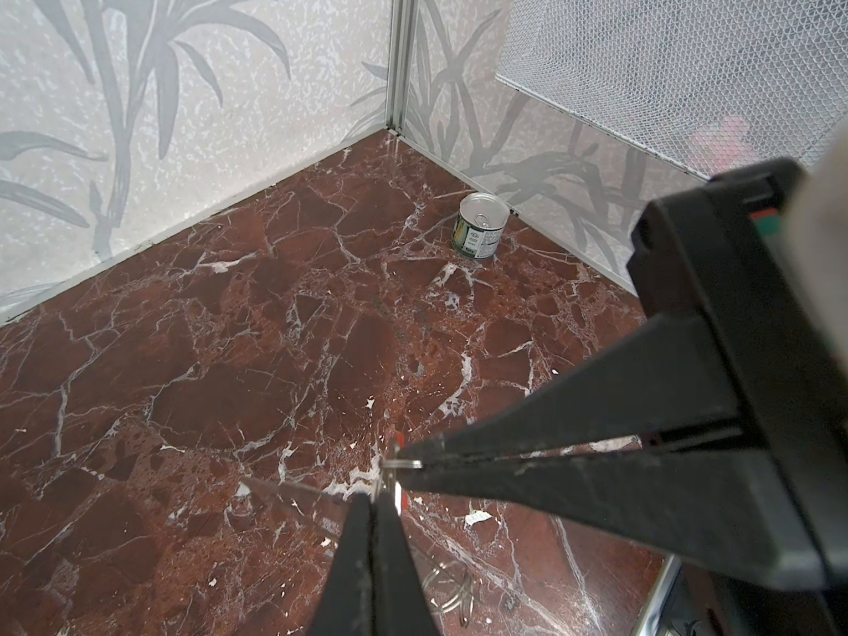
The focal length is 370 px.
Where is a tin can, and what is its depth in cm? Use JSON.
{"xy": [484, 212], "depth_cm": 55.9}
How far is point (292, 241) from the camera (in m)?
0.59
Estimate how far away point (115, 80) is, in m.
0.46
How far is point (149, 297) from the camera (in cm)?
51.6
